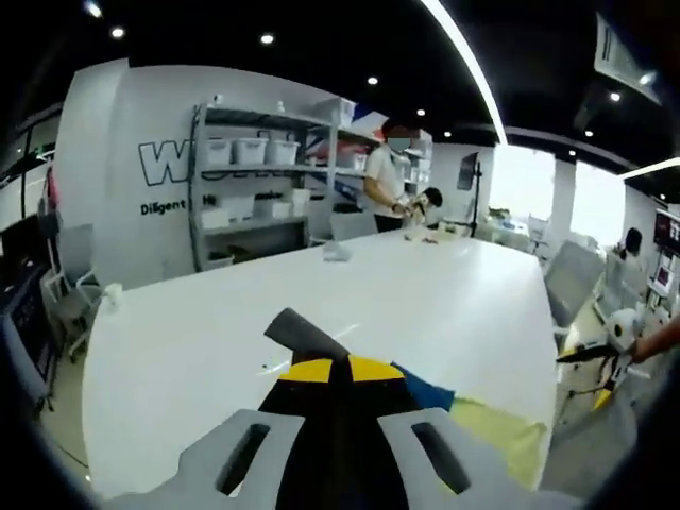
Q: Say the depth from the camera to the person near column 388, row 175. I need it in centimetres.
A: About 170.2 cm.
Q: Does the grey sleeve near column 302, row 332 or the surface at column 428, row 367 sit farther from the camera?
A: The surface at column 428, row 367.
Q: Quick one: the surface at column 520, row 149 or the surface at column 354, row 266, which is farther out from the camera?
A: The surface at column 520, row 149.
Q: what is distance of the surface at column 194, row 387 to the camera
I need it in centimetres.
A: About 30.8 cm.
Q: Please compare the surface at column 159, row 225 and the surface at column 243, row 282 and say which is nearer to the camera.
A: The surface at column 243, row 282.
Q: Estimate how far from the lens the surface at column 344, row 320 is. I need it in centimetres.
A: About 59.7 cm.
